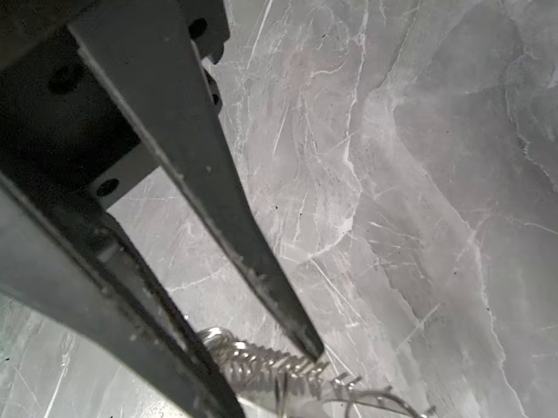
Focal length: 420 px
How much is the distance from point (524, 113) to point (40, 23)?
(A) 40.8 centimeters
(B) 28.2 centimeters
A
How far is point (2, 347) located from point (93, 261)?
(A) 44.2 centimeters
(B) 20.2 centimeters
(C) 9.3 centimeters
A
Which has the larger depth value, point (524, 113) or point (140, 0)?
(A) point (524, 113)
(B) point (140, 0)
A
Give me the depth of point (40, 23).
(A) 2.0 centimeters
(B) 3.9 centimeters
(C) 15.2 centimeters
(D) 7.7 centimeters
D
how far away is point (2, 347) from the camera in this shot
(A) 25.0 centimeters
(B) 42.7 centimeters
B
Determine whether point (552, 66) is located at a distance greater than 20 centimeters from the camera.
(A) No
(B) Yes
B
